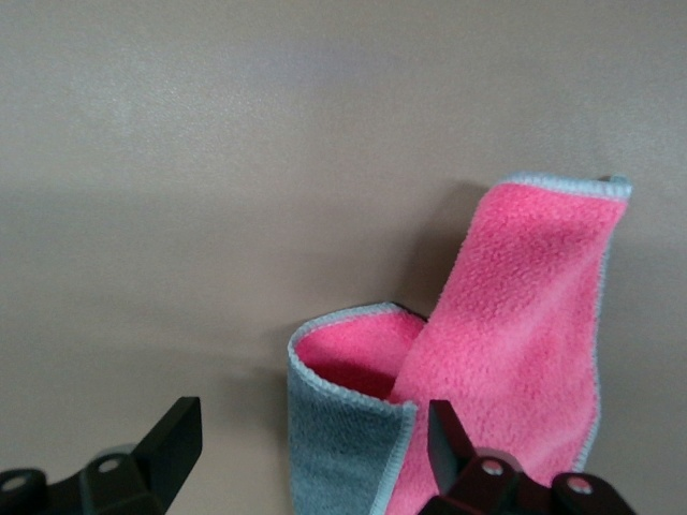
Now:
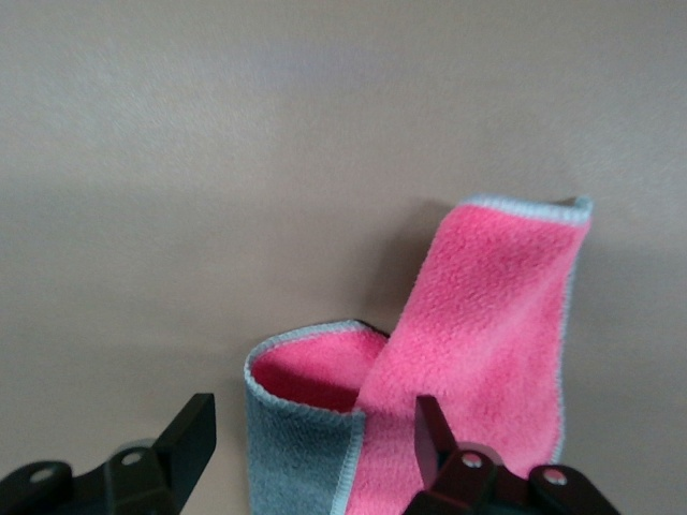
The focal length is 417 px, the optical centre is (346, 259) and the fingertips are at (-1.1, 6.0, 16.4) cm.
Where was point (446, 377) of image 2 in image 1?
[489, 354]
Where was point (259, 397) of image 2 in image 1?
[309, 382]
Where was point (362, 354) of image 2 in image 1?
[399, 336]
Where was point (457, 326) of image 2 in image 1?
[501, 303]
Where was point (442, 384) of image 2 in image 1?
[485, 362]
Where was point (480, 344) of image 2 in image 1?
[523, 321]
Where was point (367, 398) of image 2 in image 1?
[408, 379]
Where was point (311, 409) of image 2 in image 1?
[360, 396]
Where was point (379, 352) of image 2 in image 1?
[418, 333]
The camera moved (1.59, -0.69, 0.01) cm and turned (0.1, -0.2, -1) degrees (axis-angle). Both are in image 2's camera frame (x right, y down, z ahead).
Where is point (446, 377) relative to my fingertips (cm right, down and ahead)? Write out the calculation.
Same point in image 1: (489, 354)
Lens distortion: small
With the camera's turn undone = (489, 354) rotated by (-0.1, 0.2, 1) degrees = (489, 357)
Parallax in x = 489 - 446 = 43 px
Pixels from centre = 489 - 346 = 143 px
Depth = (focal length * move right - pixels from centre * move ahead) / parallax = (417 * 1.59 - 143 * 0.01) / 43 = (663.03 - 1.43) / 43 = 661.6 / 43 = 15.4 cm
Right of the camera = (x - centre x) * depth / focal length = (446 - 346) * 15.4 / 417 = 3.7 cm
Down from the camera = (y - centre y) * depth / focal length = (377 - 259) * 15.4 / 417 = 4.4 cm
Offset = (right, down, depth) - fingertips = (3.7, 4.4, 15.4) - (-1.1, 6.0, 16.4) = (4.8, -1.6, -1.0) cm
Between the fingers? maybe
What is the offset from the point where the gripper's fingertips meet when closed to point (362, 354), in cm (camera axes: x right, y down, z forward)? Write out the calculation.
Same point in image 1: (399, 336)
Lens distortion: small
With the camera's turn undone = (399, 336) rotated by (-0.1, 0.2, 1) degrees = (399, 338)
Parallax in x = 399 - 362 = 37 px
Pixels from centre = 399 - 346 = 53 px
Depth = (focal length * move right - pixels from centre * move ahead) / parallax = (417 * 1.59 - 53 * 0.01) / 37 = (663.03 - 0.53) / 37 = 662.5 / 37 = 17.9 cm
Right of the camera = (x - centre x) * depth / focal length = (362 - 346) * 17.9 / 417 = 0.7 cm
Down from the camera = (y - centre y) * depth / focal length = (354 - 259) * 17.9 / 417 = 4.1 cm
Offset = (right, down, depth) - fingertips = (0.7, 4.1, 17.9) - (-1.1, 6.0, 16.4) = (1.8, -1.9, 1.5) cm
Between the fingers? no
